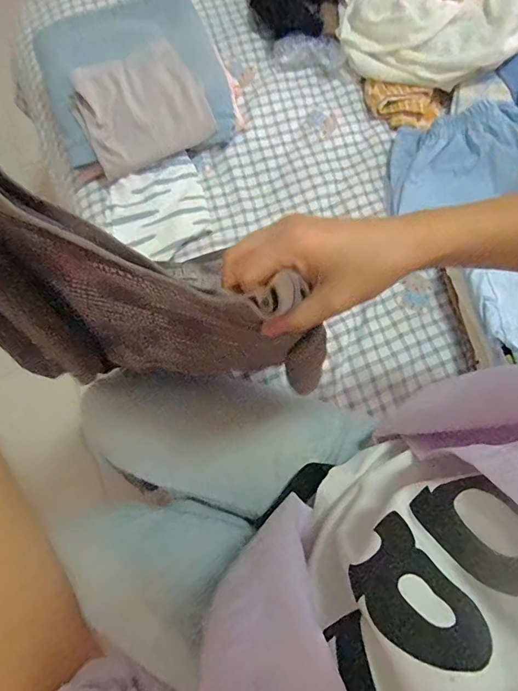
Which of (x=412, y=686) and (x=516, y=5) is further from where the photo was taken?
(x=516, y=5)

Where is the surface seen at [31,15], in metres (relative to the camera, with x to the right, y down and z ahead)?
(-0.393, -0.570, 0.709)

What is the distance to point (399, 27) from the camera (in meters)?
0.629

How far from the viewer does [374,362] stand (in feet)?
1.757

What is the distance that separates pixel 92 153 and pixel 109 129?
0.040m

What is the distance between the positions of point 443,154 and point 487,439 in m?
0.488

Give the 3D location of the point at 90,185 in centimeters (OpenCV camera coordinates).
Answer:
(-24.4, -23.1, 59.1)

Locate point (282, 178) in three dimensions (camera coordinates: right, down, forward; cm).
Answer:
(3.5, -25.0, 61.4)

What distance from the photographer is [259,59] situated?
2.218 ft

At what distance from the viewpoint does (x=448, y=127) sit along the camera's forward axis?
1.953ft

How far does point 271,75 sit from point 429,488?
2.253ft

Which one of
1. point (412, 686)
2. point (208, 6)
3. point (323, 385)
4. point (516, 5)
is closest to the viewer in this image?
point (412, 686)

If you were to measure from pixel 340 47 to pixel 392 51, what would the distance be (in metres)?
0.082

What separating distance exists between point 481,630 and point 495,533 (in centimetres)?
4.1

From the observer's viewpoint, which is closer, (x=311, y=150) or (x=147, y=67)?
(x=147, y=67)

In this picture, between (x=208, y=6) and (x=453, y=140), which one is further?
(x=208, y=6)

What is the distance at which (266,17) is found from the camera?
0.692 metres

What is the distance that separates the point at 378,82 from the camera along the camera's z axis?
0.661m

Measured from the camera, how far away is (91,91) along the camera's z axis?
542 mm

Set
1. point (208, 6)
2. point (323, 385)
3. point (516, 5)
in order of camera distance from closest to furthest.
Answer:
point (323, 385), point (516, 5), point (208, 6)

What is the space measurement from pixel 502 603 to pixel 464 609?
0.018m

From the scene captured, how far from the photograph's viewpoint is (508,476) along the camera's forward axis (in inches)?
7.30

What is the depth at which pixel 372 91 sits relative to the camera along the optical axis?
0.662m
